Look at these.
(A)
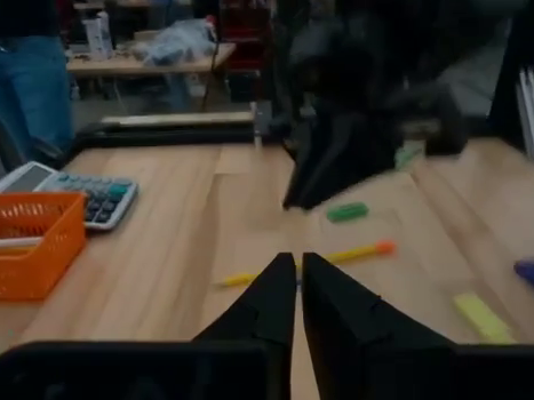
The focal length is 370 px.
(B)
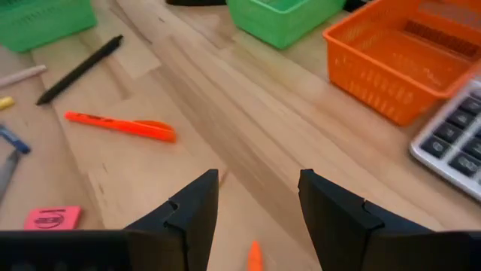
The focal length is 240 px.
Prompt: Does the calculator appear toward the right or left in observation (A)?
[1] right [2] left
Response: 2

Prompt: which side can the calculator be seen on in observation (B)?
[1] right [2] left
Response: 1

